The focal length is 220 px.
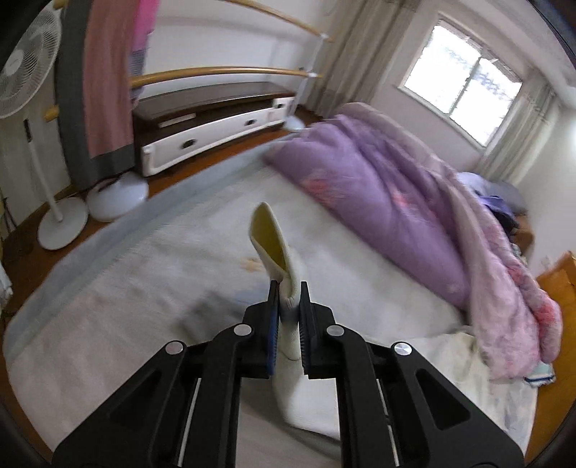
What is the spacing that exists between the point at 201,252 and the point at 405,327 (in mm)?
471

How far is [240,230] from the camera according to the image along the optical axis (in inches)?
17.46

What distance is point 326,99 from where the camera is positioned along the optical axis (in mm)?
2462

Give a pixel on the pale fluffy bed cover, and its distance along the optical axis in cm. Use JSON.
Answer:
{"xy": [126, 288], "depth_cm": 27.9}

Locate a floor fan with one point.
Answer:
[25, 72]

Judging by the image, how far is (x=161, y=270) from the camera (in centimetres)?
32.3

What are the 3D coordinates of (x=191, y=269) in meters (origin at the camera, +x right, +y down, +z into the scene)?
(-0.163, 0.063, 0.347)

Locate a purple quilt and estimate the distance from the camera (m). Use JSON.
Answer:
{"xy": [396, 202], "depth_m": 0.598}

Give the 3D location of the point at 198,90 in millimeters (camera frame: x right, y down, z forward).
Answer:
(-600, -959, 1176)

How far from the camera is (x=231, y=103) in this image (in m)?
1.22

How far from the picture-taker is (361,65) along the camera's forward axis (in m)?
1.99

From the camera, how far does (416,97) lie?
198.6cm

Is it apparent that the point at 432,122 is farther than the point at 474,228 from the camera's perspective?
Yes

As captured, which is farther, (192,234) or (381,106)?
(381,106)

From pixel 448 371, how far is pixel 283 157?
0.73 m

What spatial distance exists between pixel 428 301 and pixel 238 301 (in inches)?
19.97

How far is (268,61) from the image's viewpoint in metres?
1.65

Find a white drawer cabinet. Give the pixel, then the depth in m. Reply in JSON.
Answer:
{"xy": [216, 133], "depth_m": 1.272}

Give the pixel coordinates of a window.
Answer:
[464, 83]

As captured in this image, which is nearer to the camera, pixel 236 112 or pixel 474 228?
pixel 474 228

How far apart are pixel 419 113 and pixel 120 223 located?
115.46 inches

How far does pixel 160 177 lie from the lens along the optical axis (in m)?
1.12
